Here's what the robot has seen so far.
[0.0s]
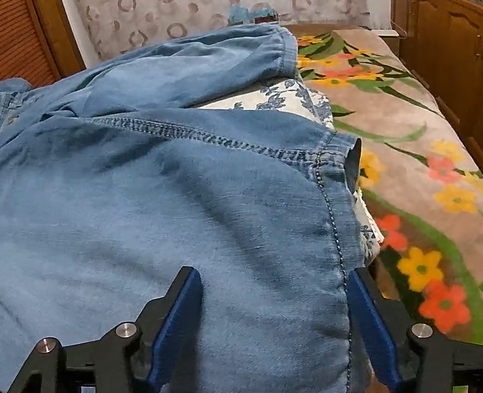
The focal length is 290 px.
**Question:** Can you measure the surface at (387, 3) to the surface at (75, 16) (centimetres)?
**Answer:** Roughly 226.5 cm.

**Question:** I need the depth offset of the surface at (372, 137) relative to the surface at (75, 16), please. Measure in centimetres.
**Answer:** Roughly -119.3 cm.

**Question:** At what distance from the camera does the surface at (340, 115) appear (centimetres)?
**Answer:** 60.4 cm, roughly.

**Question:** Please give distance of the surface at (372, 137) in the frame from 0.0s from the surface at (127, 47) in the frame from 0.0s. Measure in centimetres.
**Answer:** It's about 205.8 cm.

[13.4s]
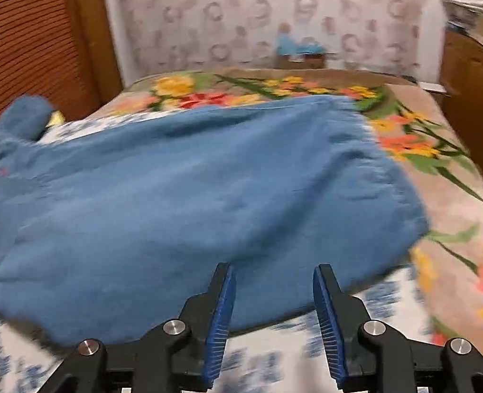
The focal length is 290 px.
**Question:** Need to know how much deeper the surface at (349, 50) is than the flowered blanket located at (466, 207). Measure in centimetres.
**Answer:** Estimated 119.5 cm.

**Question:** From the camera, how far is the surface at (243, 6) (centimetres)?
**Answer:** About 170.1 cm from the camera.

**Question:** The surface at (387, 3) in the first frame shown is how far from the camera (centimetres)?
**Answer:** Roughly 155.1 cm from the viewpoint.

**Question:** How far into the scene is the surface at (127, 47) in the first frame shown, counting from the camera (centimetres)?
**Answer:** The surface at (127, 47) in the first frame shown sits about 193.5 cm away.

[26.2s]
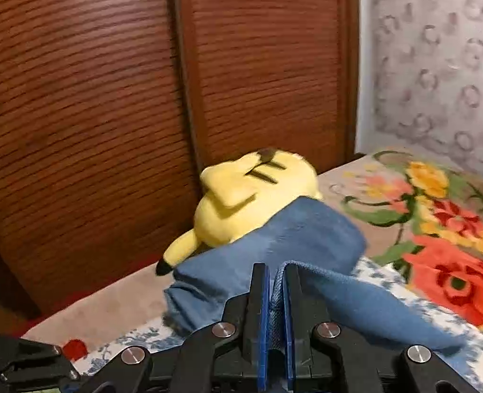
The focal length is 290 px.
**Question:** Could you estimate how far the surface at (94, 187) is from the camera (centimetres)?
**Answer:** Approximately 70.6 cm.

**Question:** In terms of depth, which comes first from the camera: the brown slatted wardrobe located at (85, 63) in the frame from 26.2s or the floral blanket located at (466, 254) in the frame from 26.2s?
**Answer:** That's the brown slatted wardrobe.

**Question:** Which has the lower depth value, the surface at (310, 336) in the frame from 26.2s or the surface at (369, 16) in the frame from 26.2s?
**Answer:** That's the surface at (310, 336) in the frame from 26.2s.

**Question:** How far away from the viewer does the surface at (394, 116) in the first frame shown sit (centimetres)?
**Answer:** Around 57.8 cm.

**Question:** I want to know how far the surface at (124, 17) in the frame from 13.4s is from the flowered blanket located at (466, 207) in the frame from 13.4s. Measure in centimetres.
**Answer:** It comes to 244.4 cm.

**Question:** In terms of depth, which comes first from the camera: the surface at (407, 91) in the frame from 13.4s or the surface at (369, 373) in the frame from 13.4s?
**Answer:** The closer one is the surface at (369, 373) in the frame from 13.4s.

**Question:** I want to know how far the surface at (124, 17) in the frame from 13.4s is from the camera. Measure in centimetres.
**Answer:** 191.0 cm, roughly.

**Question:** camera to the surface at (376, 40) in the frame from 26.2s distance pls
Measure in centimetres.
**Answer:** The camera is 168.2 cm from the surface at (376, 40) in the frame from 26.2s.

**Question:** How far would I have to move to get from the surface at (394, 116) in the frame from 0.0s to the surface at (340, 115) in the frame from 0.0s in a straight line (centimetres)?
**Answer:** It comes to 12.3 cm.

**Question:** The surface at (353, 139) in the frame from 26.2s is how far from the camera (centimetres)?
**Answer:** The depth is 124.6 cm.

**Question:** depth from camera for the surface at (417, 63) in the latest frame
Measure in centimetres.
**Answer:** Roughly 152.7 cm from the viewpoint.

